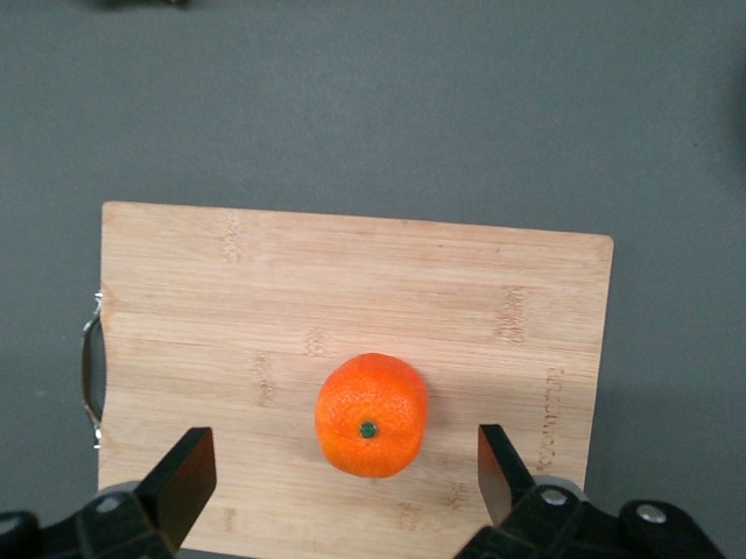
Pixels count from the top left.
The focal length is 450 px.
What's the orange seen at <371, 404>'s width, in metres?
Something like 0.061 metres.

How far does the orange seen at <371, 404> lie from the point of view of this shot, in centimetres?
About 24.1 centimetres from the camera.

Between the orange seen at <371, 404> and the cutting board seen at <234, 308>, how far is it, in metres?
Just about 0.119 metres.

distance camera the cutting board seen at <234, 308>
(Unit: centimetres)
The camera is 30.1 centimetres from the cutting board seen at <234, 308>.

